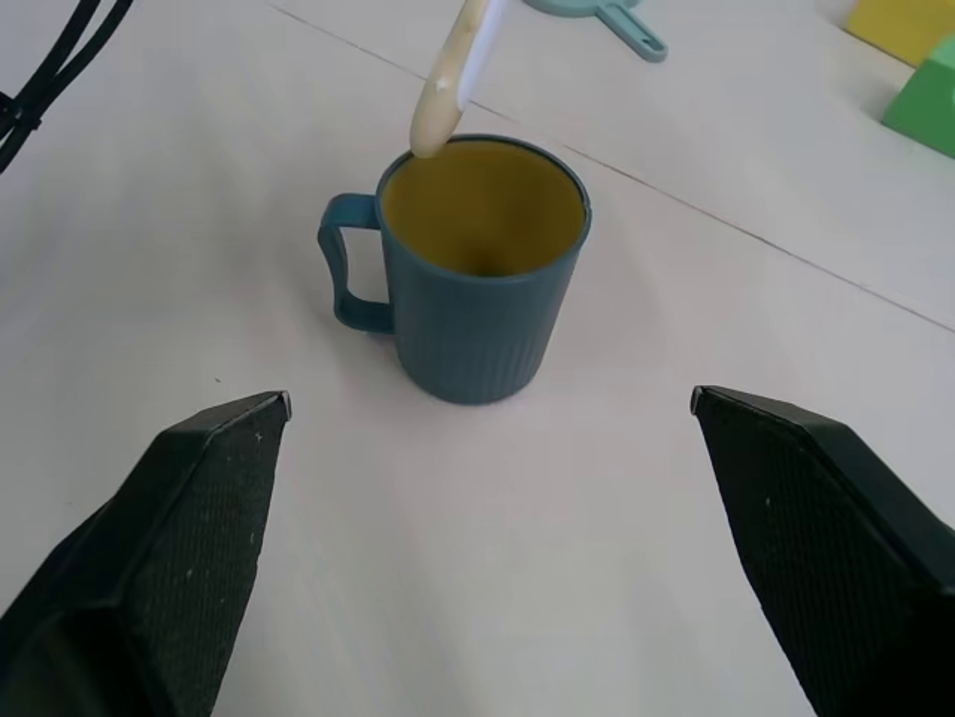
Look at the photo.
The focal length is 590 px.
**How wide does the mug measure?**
~95 millimetres

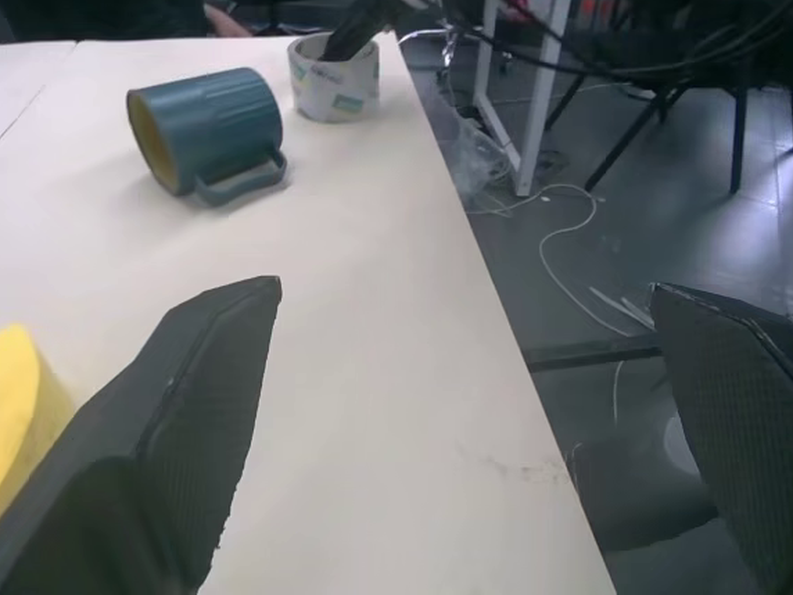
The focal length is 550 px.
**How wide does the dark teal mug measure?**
~110 millimetres

